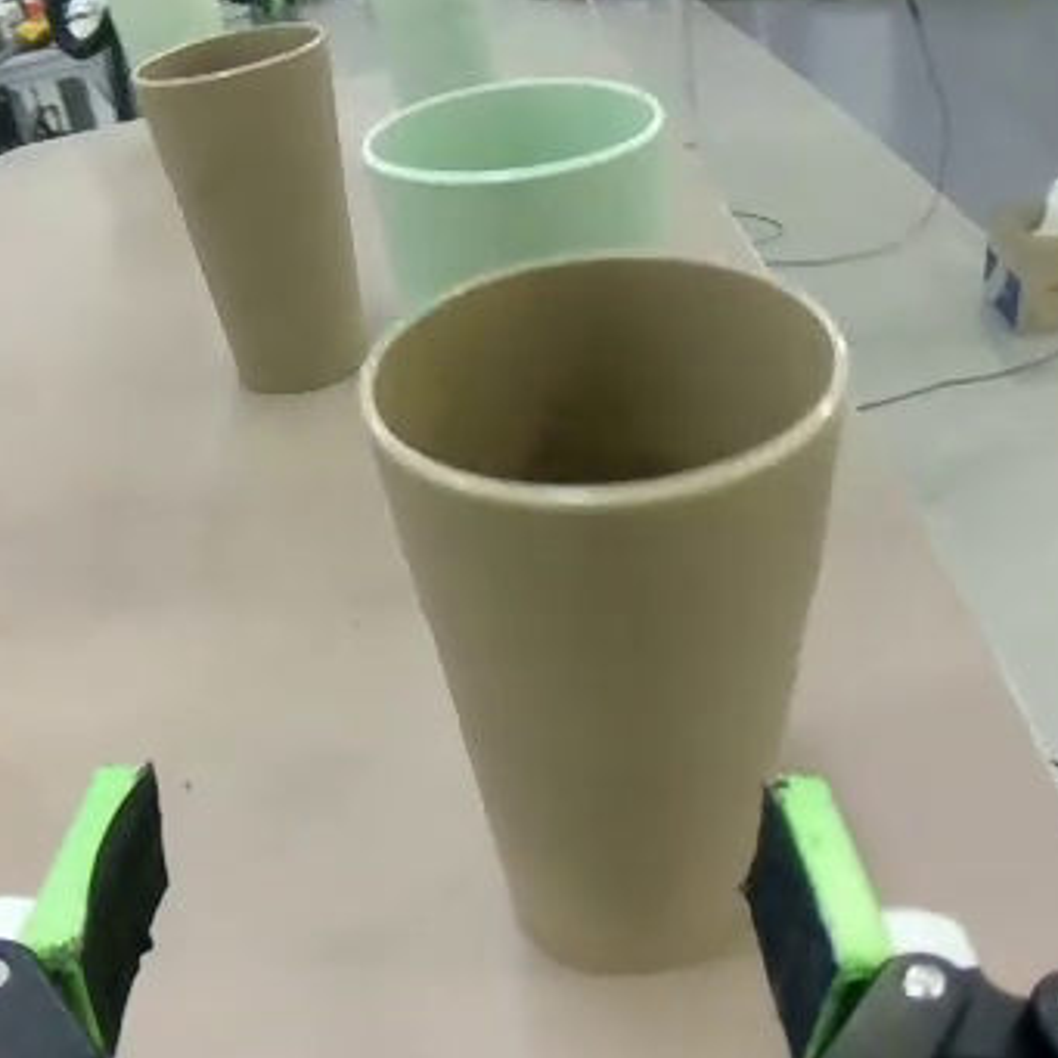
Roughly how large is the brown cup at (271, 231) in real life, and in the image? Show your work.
Actual span ≈ 17.4 cm
Edges: (223, 35), (311, 388)
Span in pixels = √((311 − 223)² + (388 − 35)²) = 364 px
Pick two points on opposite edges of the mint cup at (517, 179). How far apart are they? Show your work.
Actual span ≈ 8.0 cm
Edges: (379, 215), (661, 143)
Span in pixels = √((661 − 379)² + (215 − 143)²) = 291 px
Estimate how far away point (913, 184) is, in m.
2.730
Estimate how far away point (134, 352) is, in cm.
59.3
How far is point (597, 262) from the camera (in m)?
0.227
